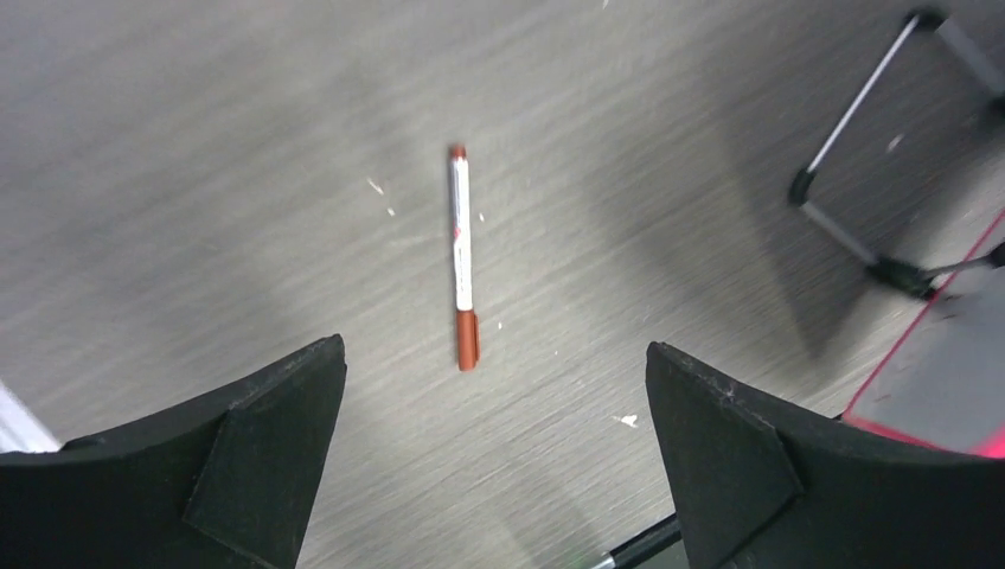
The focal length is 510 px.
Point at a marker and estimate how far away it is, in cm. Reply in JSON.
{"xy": [463, 261], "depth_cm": 32.9}
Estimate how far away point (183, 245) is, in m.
0.29
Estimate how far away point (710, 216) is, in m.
0.35
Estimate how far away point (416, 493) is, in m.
0.36
